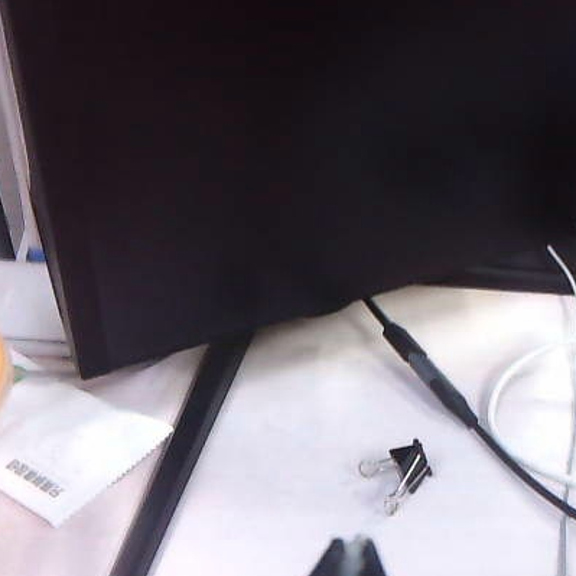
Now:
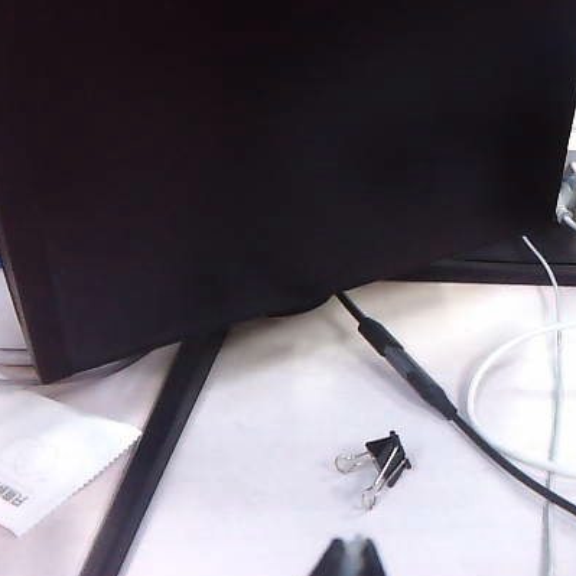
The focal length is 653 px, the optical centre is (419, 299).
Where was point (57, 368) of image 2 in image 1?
[96, 364]
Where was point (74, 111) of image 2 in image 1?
[124, 122]
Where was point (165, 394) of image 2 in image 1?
[195, 392]
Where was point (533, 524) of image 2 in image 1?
[550, 537]
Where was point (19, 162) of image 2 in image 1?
[70, 170]
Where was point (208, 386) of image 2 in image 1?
[236, 385]
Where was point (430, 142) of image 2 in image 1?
[461, 154]
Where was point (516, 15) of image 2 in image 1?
[551, 31]
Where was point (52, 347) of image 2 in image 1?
[93, 342]
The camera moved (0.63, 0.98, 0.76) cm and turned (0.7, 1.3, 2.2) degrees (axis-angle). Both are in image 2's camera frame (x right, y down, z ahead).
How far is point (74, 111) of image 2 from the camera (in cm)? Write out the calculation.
Same point in image 1: (124, 122)
Lens distortion: small
Corrected for the turn = (124, 122) rotated by (-0.7, -1.3, -2.2) degrees = (100, 140)
Parallax in y = 140 - 111 = 29 px
Pixels from centre = 140 - 299 = -159 px
Depth = (focal length * move down - pixels from centre * move ahead) / parallax = (653 * 0.98 - (-159) * 0.76) / 29 = (639.94 - (-120.84)) / 29 = 760.78 / 29 = 26.2 cm
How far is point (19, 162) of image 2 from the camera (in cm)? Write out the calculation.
Same point in image 1: (70, 170)
Lens distortion: small
Corrected for the turn = (70, 170) rotated by (-0.7, -1.3, -2.2) degrees = (47, 191)
Parallax in y = 191 - 162 = 29 px
Pixels from centre = 191 - 299 = -108 px
Depth = (focal length * move down - pixels from centre * move ahead) / parallax = (653 * 0.98 - (-108) * 0.76) / 29 = (639.94 - (-82.08)) / 29 = 722.02 / 29 = 24.9 cm
